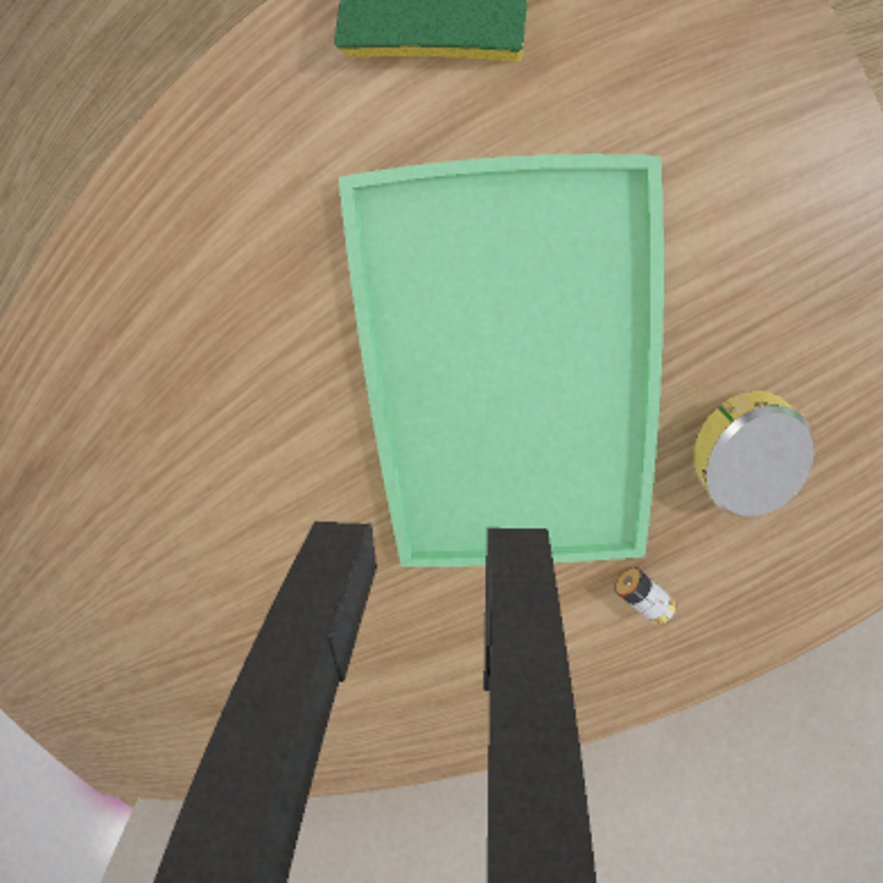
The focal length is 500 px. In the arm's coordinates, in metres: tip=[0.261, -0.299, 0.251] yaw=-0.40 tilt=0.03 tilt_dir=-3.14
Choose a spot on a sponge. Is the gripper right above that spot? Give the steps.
Sponge: pixel (434, 3)
Going straight down, the gripper lands at: (484, 309)
Gap right in the image ≈ -0.029 m
Gap up in the image ≈ 0.181 m
Image right, in the arm's axes = (cos(yaw), sin(yaw)) = (cos(-0.40), sin(-0.40)) = (0.921, -0.389)
Image up, in the arm's axes = (-sin(yaw), cos(yaw)) = (0.389, 0.921)
Move = gap right × image right + gap up × image up = -0.029 × (0.921, -0.389) + 0.181 × (0.389, 0.921) = (0.044, 0.178) m
Goal = tip + move = (0.261, -0.299) + (0.044, 0.178) = (0.305, -0.121) m
Length of the move = √(0.044² + 0.178²) = 0.183 m
Lined up (within 0.02 m)? 0.183 ≥ 0.02, so no
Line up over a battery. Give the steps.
Battery: pixel (644, 595)
Going straight down, the gripper lands at: (484, 309)
Gap right in the image ≈ 0.127 m
Gap up in the image ≈ -0.202 m
Image right, in the arm's axes = (cos(yaw), sin(yaw)) = (cos(-0.40), sin(-0.40)) = (0.921, -0.389)
Image up, in the arm's axes = (-sin(yaw), cos(yaw)) = (0.389, 0.921)
Move = gap right × image right + gap up × image up = 0.127 × (0.921, -0.389) + (-0.202) × (0.389, 0.921) = (0.038, -0.235) m
Goal = tip + move = (0.261, -0.299) + (0.038, -0.235) = (0.299, -0.534) m
Length of the move = √(0.038² + (-0.235)²) = 0.238 m
Lined up before moving (within 0.02 m)? 0.238 ≥ 0.02, so no
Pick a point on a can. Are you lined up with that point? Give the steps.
Can: pixel (753, 452)
Going straight down, the gripper lands at: (484, 309)
Gap right in the image ≈ 0.175 m
Gap up in the image ≈ -0.073 m
Image right, in the arm's axes = (cos(yaw), sin(yaw)) = (cos(-0.40), sin(-0.40)) = (0.921, -0.389)
Image up, in the arm's axes = (-sin(yaw), cos(yaw)) = (0.389, 0.921)
Move = gap right × image right + gap up × image up = 0.175 × (0.921, -0.389) + (-0.073) × (0.389, 0.921) = (0.133, -0.135) m
Goal = tip + move = (0.261, -0.299) + (0.133, -0.135) = (0.394, -0.434) m
Length of the move = √(0.133² + (-0.135)²) = 0.190 m
Lined up (within 0.02 m)? 0.190 ≥ 0.02, so no
